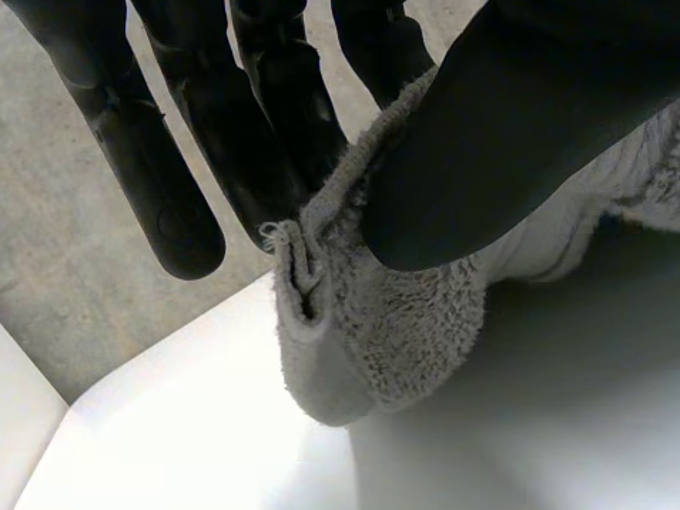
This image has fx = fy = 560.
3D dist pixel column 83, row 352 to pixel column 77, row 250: 11 cm
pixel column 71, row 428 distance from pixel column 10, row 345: 12 cm
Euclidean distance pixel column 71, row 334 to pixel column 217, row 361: 22 cm
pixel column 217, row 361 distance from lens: 49 cm
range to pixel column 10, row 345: 57 cm
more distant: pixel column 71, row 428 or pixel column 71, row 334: Pixel column 71, row 334
